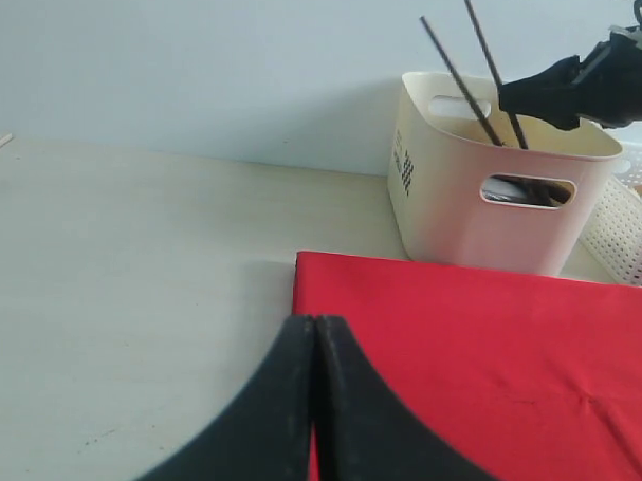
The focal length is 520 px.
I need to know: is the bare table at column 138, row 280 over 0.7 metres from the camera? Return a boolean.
false

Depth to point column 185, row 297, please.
0.442 metres

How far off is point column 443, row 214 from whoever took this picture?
0.479 metres

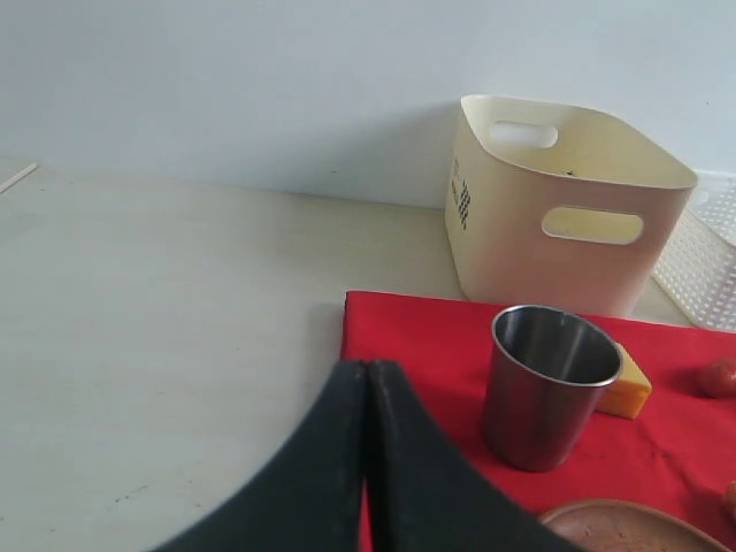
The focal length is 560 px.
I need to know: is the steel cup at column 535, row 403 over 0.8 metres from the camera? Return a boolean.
false

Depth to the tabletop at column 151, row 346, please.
0.431 metres

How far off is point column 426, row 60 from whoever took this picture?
0.613 metres

